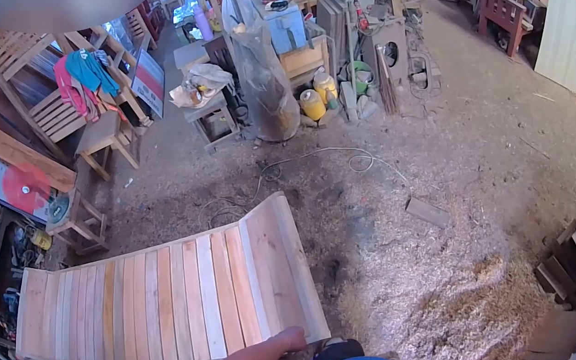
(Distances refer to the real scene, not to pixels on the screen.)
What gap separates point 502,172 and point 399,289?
1140 millimetres

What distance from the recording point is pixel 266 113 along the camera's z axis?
1.798m

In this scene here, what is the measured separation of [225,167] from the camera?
2.096 meters

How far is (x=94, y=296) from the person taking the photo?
3.820 ft

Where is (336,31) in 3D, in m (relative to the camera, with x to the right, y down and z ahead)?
(0.372, -1.102, 1.883)

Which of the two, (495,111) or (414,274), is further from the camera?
(495,111)

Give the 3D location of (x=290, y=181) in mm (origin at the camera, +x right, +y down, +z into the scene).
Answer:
(15, 10, 1841)

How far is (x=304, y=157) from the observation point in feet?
6.294

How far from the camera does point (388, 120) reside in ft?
6.475

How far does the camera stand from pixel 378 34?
5.735 ft

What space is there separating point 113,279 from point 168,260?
0.372m

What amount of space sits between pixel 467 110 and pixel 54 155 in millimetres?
4059

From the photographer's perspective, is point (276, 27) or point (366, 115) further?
point (366, 115)

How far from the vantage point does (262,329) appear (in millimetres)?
950

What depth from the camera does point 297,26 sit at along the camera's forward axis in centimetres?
161.5

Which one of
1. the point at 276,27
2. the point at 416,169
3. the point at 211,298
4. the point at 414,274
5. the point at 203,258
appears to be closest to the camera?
the point at 211,298

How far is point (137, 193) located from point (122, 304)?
1212mm

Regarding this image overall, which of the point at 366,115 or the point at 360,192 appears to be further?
the point at 366,115

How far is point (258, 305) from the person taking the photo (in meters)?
1.012

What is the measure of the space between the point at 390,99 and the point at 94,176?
2772mm

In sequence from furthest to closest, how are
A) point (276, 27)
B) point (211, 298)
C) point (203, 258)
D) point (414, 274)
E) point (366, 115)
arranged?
1. point (366, 115)
2. point (276, 27)
3. point (414, 274)
4. point (203, 258)
5. point (211, 298)

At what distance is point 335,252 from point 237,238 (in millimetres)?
591

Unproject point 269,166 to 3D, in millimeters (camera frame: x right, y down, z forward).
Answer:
(-129, -96, 1978)
